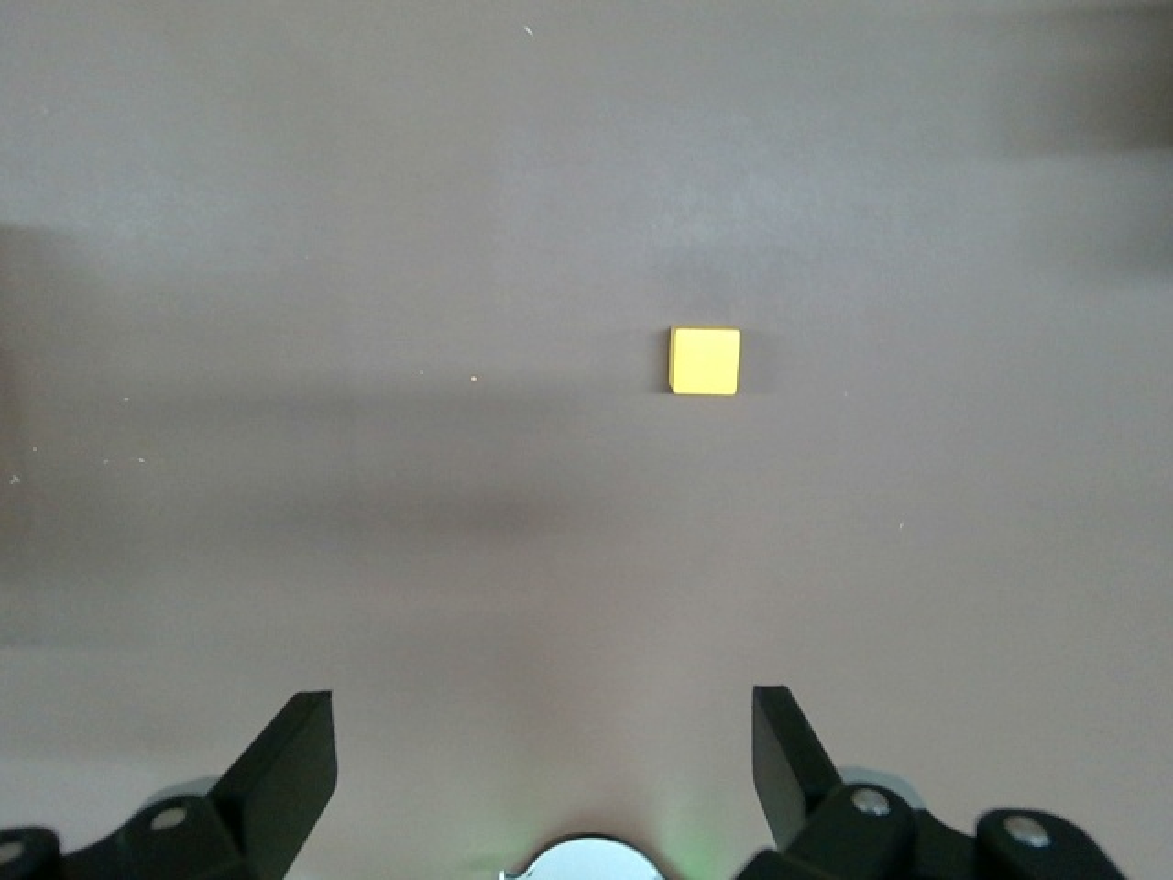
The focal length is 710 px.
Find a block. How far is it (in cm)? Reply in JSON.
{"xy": [706, 362], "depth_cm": 54.8}
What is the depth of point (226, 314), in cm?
60.1
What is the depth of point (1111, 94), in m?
0.53
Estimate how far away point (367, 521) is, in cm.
63.8
